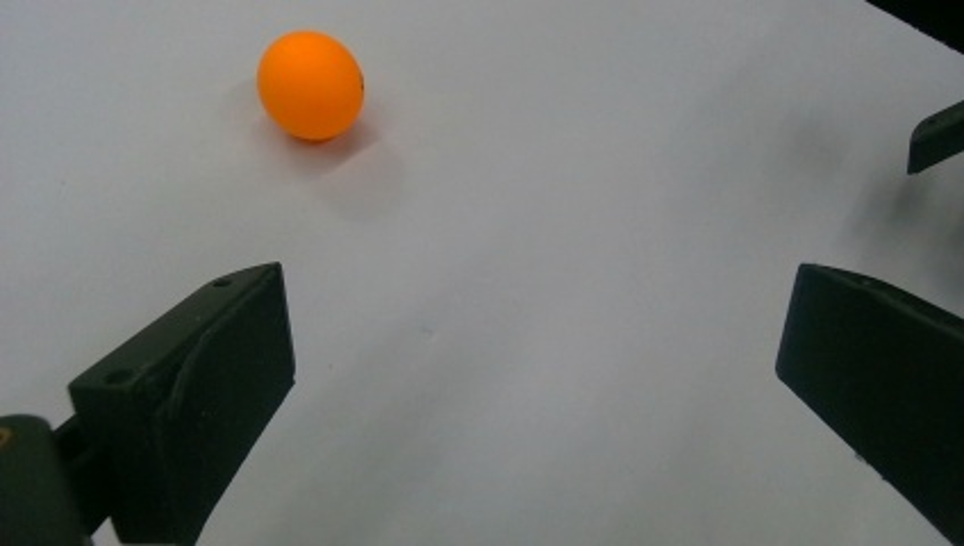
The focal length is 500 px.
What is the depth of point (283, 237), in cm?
18.5
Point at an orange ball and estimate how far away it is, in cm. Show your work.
Position in the image: (310, 73)
Edge pixels: (271, 44), (349, 123)
Size in pixels = sqrt((349 - 271)**2 + (123 - 44)**2) = 111 px
Actual size ~ 4.0 cm
Depth = focal length * actual size / size in pixels = 500 * 4.0 / 111 = 18.0 cm
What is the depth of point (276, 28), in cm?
23.5
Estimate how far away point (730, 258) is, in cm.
22.1
